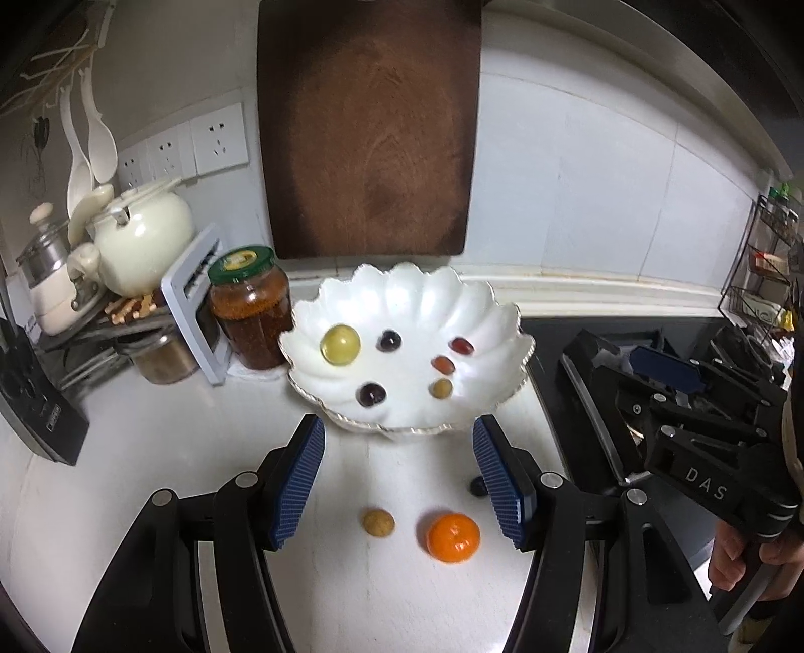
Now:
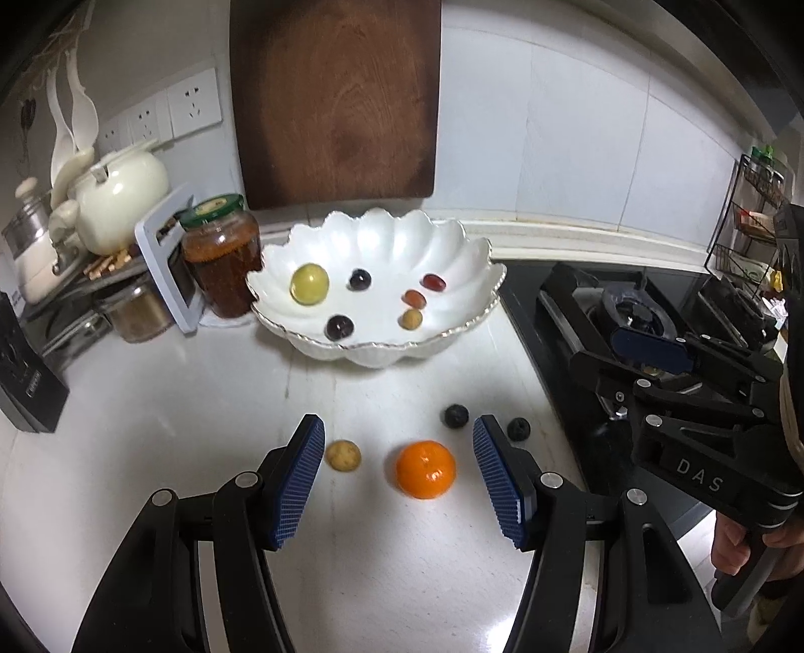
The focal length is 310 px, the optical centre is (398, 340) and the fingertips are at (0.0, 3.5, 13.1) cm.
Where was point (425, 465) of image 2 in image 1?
[455, 537]
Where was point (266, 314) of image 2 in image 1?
[300, 382]
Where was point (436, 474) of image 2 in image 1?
[464, 544]
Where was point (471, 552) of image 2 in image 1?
[488, 606]
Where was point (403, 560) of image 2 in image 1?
[429, 612]
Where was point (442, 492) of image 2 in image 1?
[467, 557]
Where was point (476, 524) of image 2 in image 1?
[495, 583]
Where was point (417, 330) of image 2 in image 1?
[447, 400]
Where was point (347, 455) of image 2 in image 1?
[384, 525]
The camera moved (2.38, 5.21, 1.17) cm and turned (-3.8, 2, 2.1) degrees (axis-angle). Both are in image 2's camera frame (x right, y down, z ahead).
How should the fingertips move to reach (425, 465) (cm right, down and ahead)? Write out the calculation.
Same point in image 1: (455, 537)
Lens distortion: too large to triangulate
Estimated depth ≈ 20.5 cm
Right of the camera ≈ 1.9 cm
Down from the camera ≈ 8.8 cm
From the fingertips = (right, down, depth) − fingertips = (1.9, 8.8, 20.5) − (0.0, 3.5, 13.1) = (1.9, 5.3, 7.4) cm
Would the fingertips close on that exact spot? no
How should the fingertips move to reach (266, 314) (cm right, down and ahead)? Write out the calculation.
Same point in image 1: (300, 382)
Lens distortion: too large to triangulate
Estimated depth ≈ 28.7 cm
Right of the camera ≈ -13.1 cm
Down from the camera ≈ -2.6 cm
From the fingertips = (right, down, depth) − fingertips = (-13.1, -2.6, 28.7) − (0.0, 3.5, 13.1) = (-13.1, -6.1, 15.6) cm
Would the fingertips close on that exact spot? no
